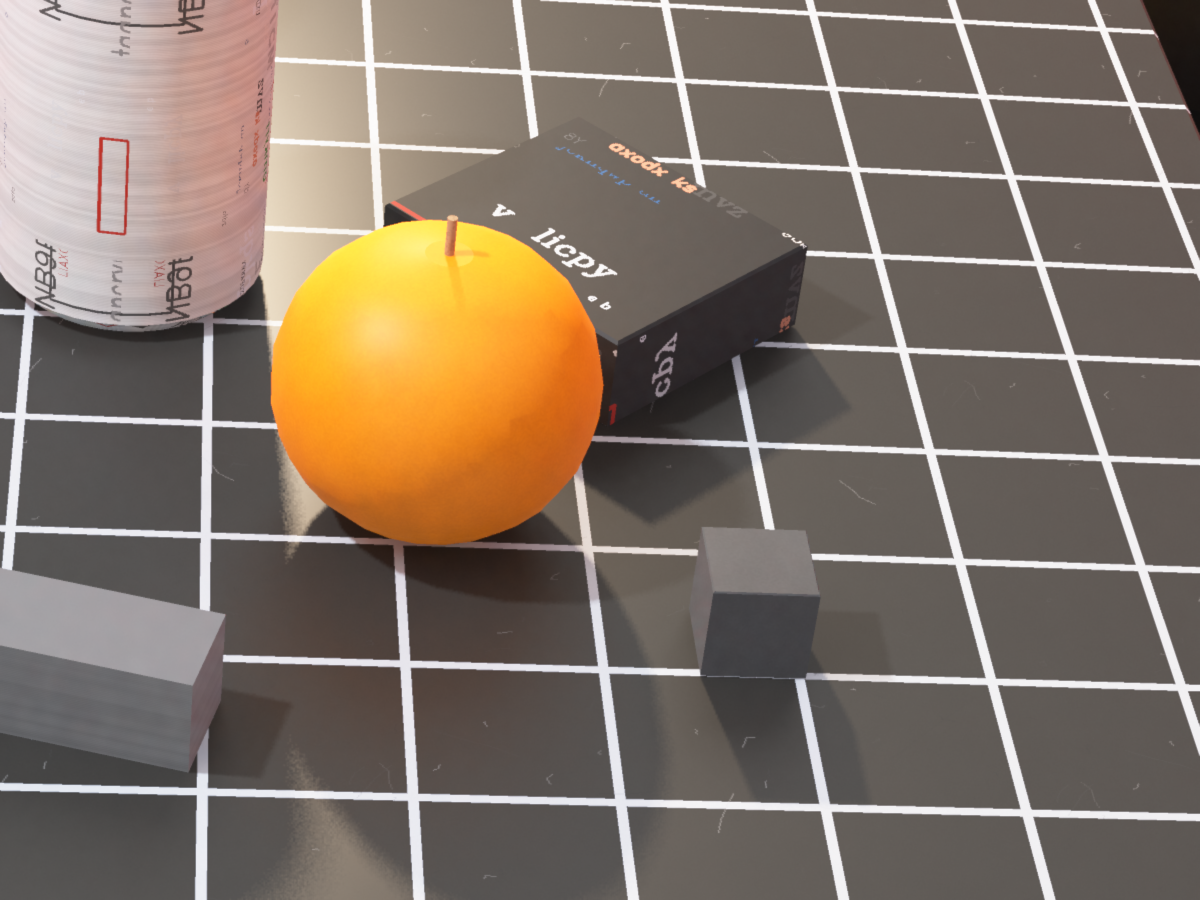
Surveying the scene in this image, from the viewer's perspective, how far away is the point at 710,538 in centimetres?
85.6

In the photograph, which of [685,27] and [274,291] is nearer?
[274,291]

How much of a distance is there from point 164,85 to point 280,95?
160 millimetres

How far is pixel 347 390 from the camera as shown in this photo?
84.1 centimetres

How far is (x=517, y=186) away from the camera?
0.98m

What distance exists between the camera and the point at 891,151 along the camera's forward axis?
106.9 cm

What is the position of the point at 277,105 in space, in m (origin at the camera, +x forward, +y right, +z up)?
(1.052, -0.096, 0.103)

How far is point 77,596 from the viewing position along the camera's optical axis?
0.81 meters

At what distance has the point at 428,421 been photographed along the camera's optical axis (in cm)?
83.7

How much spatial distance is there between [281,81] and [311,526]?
22.2 cm

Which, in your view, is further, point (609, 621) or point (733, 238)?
point (733, 238)

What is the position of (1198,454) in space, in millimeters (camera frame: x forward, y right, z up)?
(954, 162, -1)

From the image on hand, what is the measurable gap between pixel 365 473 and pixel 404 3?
303 millimetres

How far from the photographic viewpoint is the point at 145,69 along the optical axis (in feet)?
2.93

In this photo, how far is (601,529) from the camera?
898 mm

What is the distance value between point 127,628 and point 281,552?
0.08 meters

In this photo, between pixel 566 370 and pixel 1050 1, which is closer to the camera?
pixel 566 370

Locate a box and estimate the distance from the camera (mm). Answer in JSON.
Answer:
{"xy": [631, 254], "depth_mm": 954}
